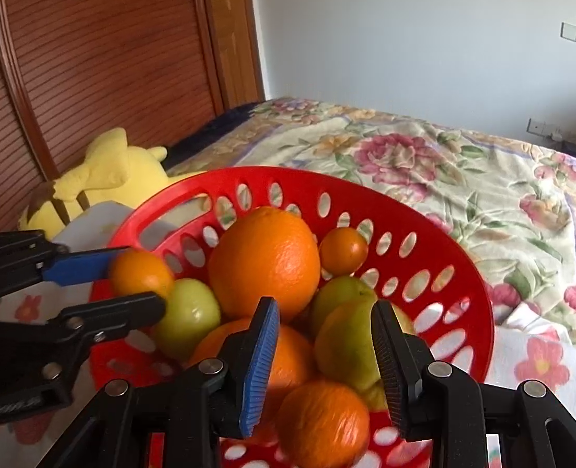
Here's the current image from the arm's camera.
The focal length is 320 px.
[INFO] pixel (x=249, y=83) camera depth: 2.037 m
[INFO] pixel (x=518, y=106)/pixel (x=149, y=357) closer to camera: pixel (x=149, y=357)
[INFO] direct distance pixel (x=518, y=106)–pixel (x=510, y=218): 1.173 m
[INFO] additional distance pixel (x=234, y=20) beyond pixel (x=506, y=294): 1.183 m
